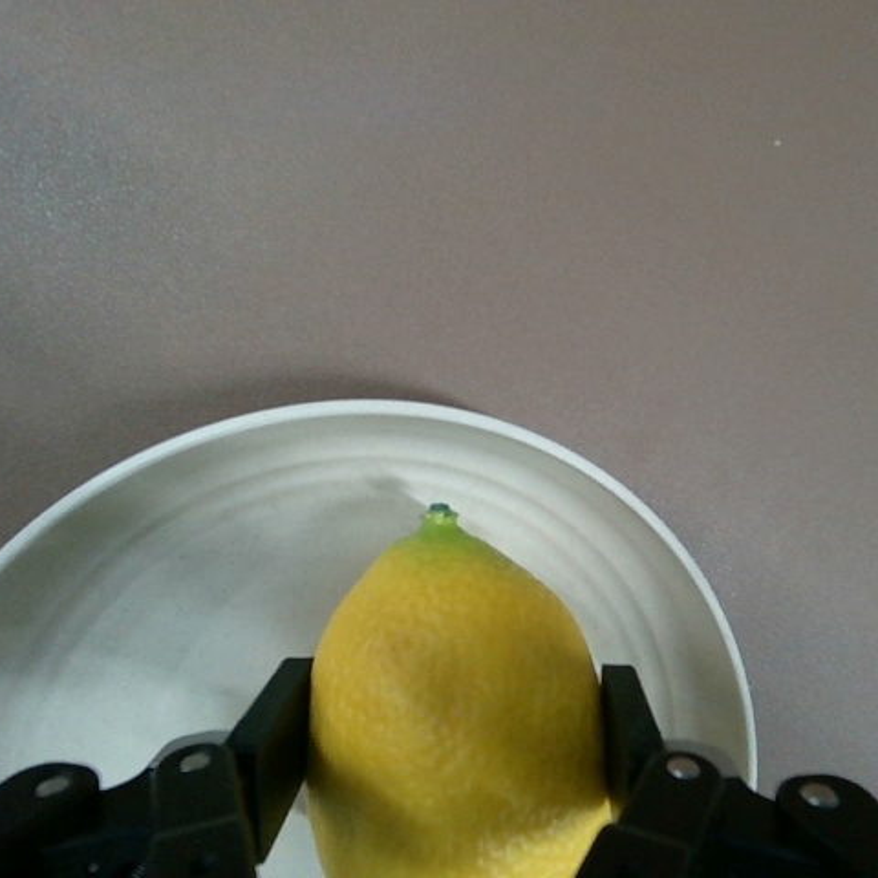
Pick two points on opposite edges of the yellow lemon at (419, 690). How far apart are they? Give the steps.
True size ~ 5.8 cm
Opposite edges: (311, 690), (599, 690)
Apparent size = 599 - 311 = 288 px
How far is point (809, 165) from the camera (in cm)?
20.4
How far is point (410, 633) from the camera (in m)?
0.135
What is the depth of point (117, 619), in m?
0.156
